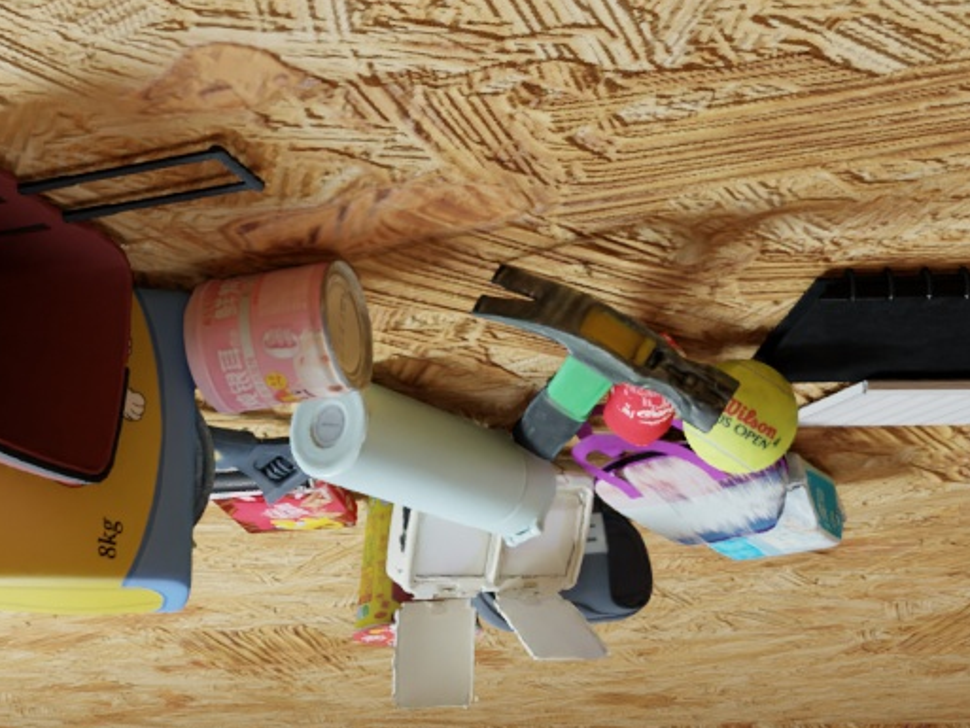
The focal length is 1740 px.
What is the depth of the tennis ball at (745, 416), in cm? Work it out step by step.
Opposite edges: (774, 369), (717, 469)
Physical size across the view ≈ 6.6 cm
Apparent size = √((774 - 717)² + (469 - 369)²) = 115 px
Distance from the camera = focal length · physical size / apparent size = 1740 · 6.6 / 115 = 99.9 cm
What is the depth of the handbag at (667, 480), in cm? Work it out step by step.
Opposite edges: (572, 454), (784, 507)
Physical size across the view ≈ 14.7 cm
Apparent size = √((784 - 572)² + (507 - 454)²) = 219 px
Distance from the camera = focal length · physical size / apparent size = 1740 · 14.7 / 219 = 116.8 cm
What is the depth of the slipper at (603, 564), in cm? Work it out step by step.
Opposite edges: (494, 627), (627, 518)
Physical size across the view ≈ 13.4 cm
Apparent size = √((627 - 494)² + (627 - 518)²) = 172 px
Distance from the camera = focal length · physical size / apparent size = 1740 · 13.4 / 172 = 135.6 cm
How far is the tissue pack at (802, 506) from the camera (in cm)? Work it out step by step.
Opposite edges: (808, 462), (725, 557)
Physical size across the view ≈ 9.5 cm
Apparent size = √((808 - 725)² + (557 - 462)²) = 126 px
Distance from the camera = focal length · physical size / apparent size = 1740 · 9.5 / 126 = 131.2 cm
